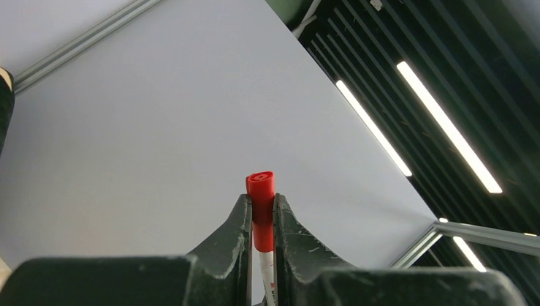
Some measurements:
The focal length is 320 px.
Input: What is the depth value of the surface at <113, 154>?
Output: 82.2 cm
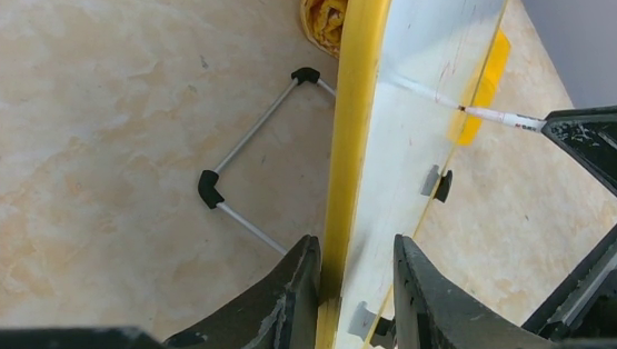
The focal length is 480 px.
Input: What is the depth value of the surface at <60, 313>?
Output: 25.0 cm
